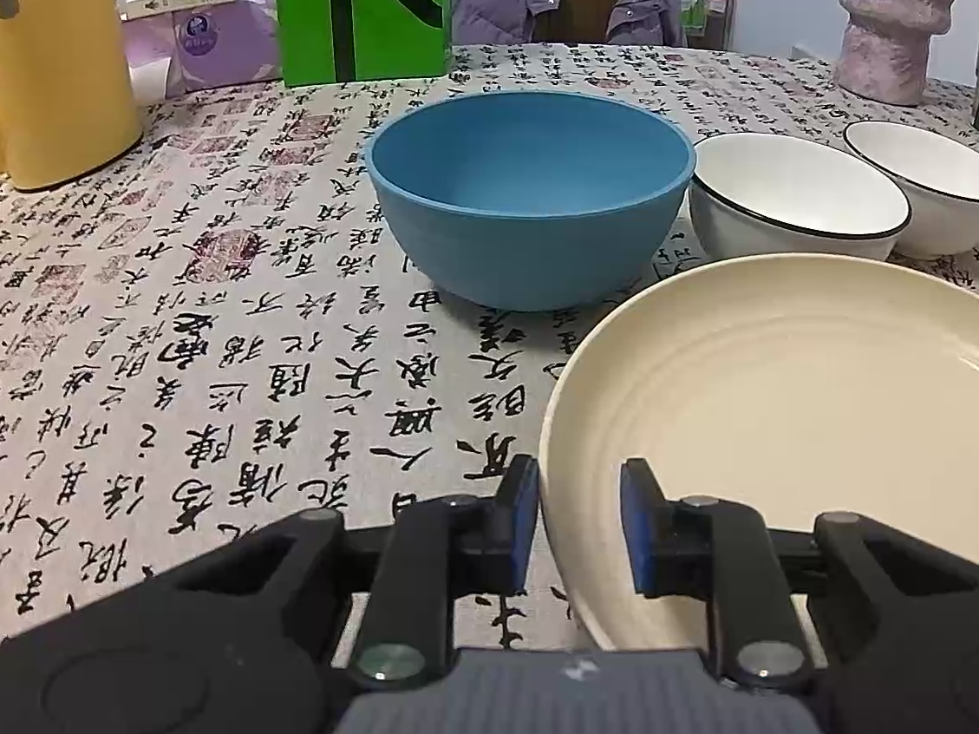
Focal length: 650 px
<question>If you ran np.fliplr on the photo, which side would the cream plate at <795, 387> appear on, left or right?</question>
<answer>left</answer>
<question>Moving sideways, through which edge could the cream plate at <795, 387> leave the frame after the shorter trip: right or left?</question>
<answer>right</answer>
